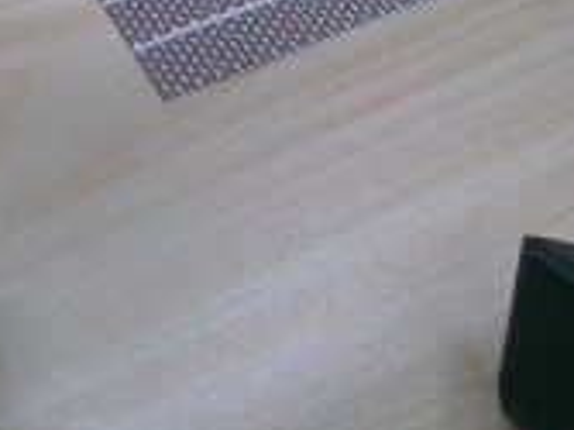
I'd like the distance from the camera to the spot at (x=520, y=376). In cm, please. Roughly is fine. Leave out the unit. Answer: 10
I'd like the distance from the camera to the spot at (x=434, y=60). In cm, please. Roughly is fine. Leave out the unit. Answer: 14
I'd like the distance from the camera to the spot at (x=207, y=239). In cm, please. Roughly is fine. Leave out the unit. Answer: 12
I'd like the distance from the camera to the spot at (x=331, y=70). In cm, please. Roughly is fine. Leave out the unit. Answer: 14
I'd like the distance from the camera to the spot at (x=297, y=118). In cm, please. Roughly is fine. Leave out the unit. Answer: 13
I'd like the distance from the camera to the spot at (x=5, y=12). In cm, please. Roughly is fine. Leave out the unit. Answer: 13
